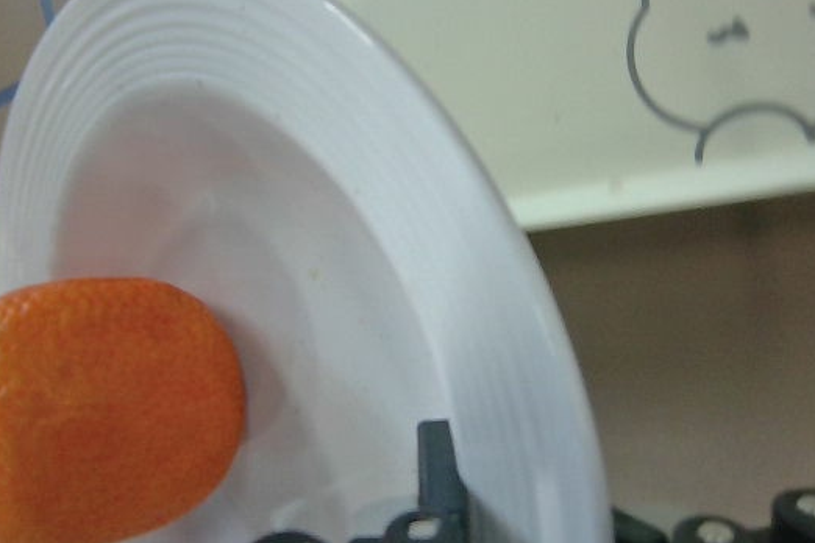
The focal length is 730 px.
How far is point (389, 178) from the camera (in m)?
0.12
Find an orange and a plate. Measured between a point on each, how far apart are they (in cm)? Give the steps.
Orange: pixel (89, 393), depth: about 17.6 cm
Plate: pixel (214, 136), depth: about 16.3 cm
Difference in the image plane: about 7.0 cm
Depth difference = 17.6 - 16.3 = 1.3 cm
Straight-line distance = sqrt(difference in the image plane^2 + depth difference^2) = sqrt(7.0^2 + 1.3^2) = 7.1 cm
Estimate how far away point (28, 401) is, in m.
0.17
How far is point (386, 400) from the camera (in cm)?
17.0
